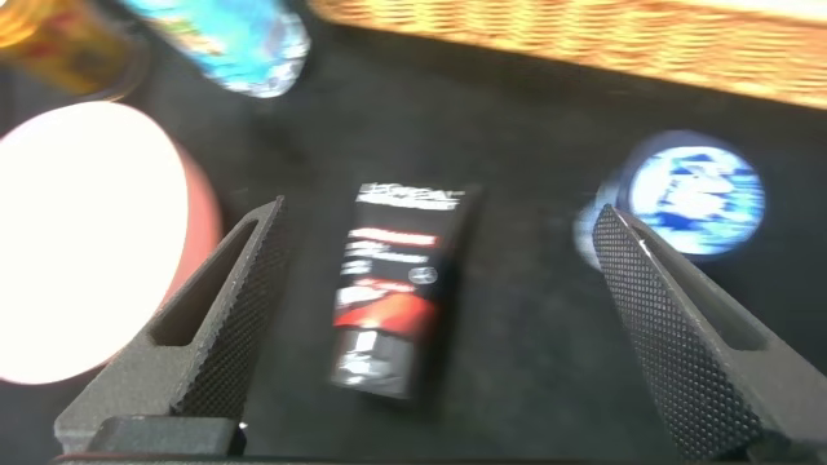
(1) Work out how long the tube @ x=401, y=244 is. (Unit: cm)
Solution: around 11.9 cm
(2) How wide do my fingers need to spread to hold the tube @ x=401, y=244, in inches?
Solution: around 2.2 in
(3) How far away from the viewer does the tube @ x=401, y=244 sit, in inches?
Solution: around 9.2 in
